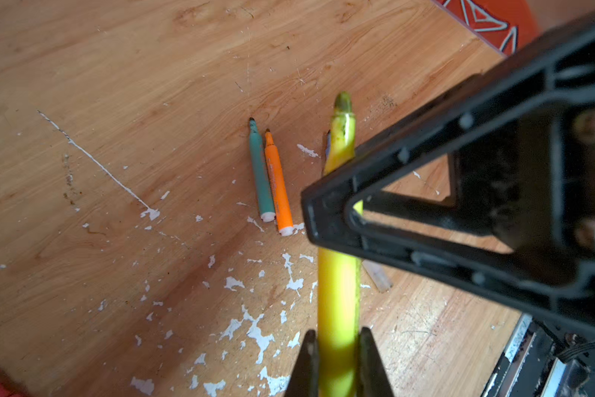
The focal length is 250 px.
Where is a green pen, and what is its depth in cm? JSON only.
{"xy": [266, 209], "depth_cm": 26.1}
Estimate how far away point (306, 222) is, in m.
0.08
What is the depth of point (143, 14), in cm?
34.4
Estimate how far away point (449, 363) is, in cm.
24.9
